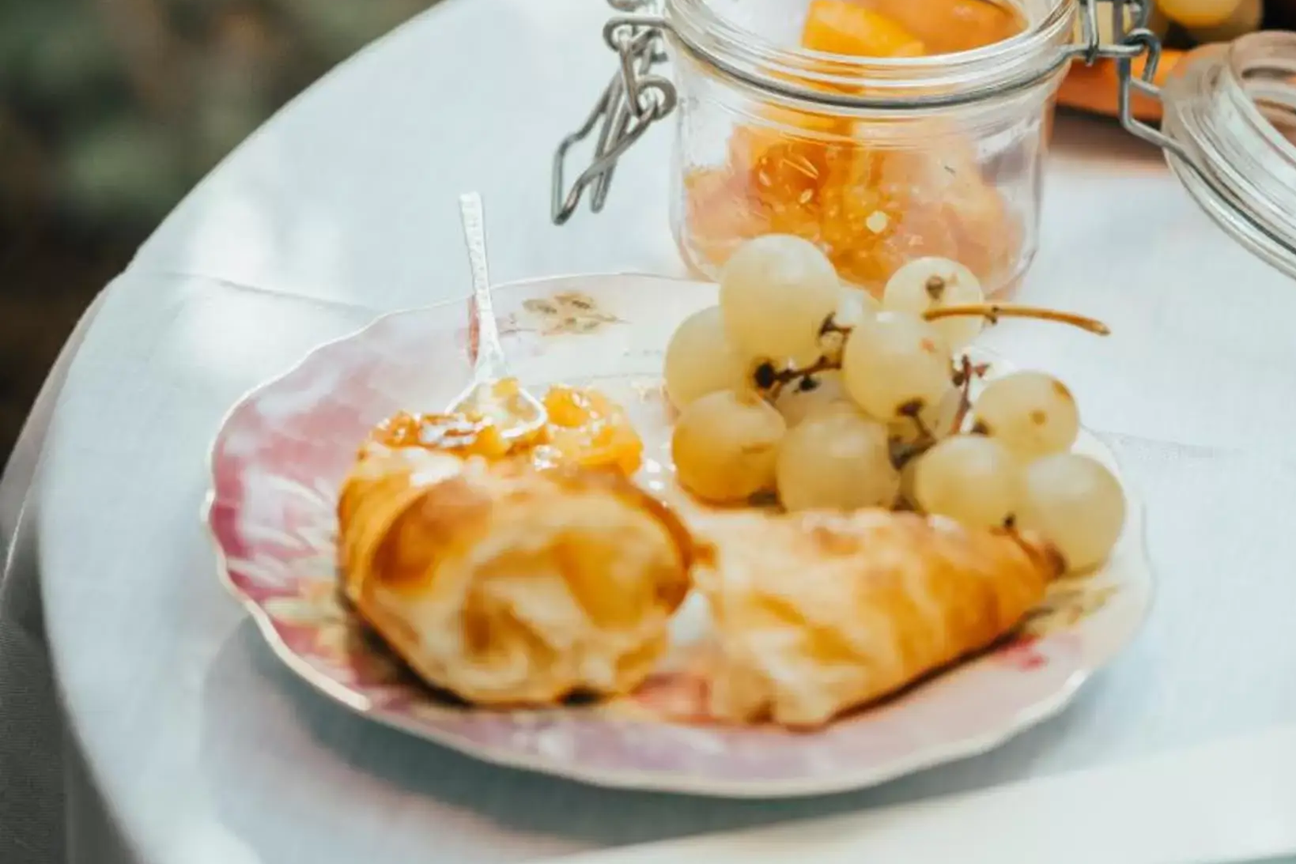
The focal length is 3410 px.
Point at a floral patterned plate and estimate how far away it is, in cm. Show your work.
Position in the image: (665, 711)
Edge pixels: (217, 440), (1056, 711)
Apparent size = √((1056 − 217)² + (711 − 440)²) = 882 px
Actual size ≈ 17.0 cm
Depth = focal length × actual size ÷ apparent size = 3410 × 17.0 ÷ 882 = 65.7 cm
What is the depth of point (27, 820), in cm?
72.3
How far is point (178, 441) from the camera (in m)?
0.729
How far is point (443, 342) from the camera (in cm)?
73.6
